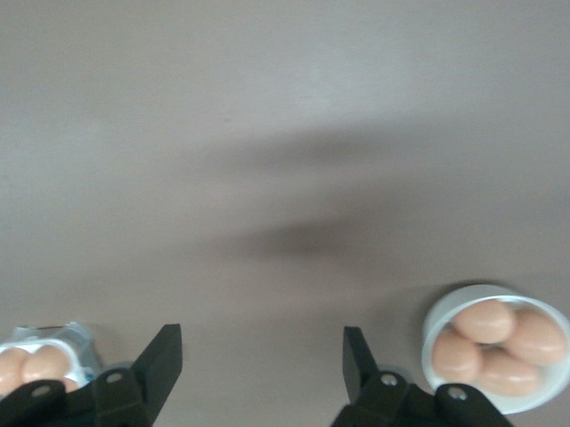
[request] Which of pixel (56,66) and the box @ (78,342) is the camera farther from?
[reply] box @ (78,342)
[request] What's the 3D distance the bowl @ (445,311) to the box @ (78,342)? (Unit: centimetres)
[reply] 38.7
[request] How far from the camera would you say pixel (482,356) is? (Unit: centimetres)
[reply] 30.5
[request] What depth does the camera see the bowl @ (445,311) at? (Unit: centimetres)
[reply] 29.9
[request] What's the z-distance of pixel (200,201) from the camera? (Unit: centimetres)
[reply] 33.6
